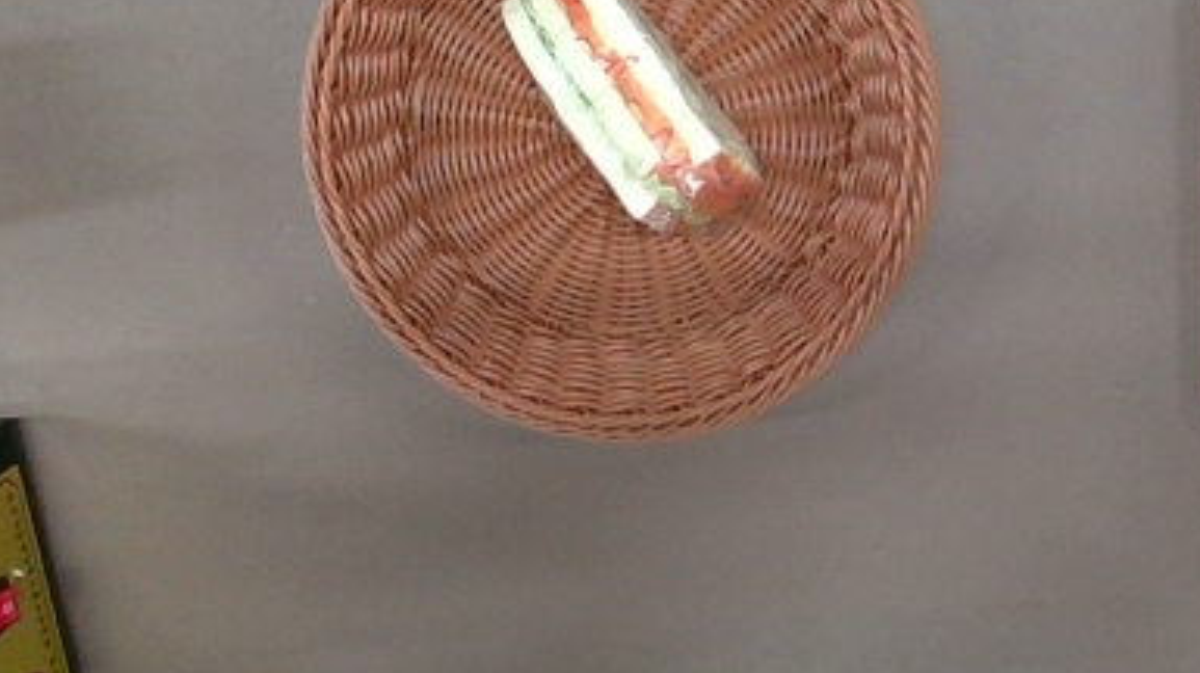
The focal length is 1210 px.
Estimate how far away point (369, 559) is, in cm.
67.3
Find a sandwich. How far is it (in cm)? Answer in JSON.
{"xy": [631, 85], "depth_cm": 49.9}
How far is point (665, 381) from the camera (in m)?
0.608
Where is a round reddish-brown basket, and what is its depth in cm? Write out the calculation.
Position in the image: (444, 229)
Endpoints: (303, 119), (936, 119)
Size in pixels = 936 - 303 = 633 px
True size ≈ 28.9 cm
Distance = focal length × true size / size in pixels = 1210 × 28.9 / 633 = 55.2 cm
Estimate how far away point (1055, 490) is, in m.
0.659
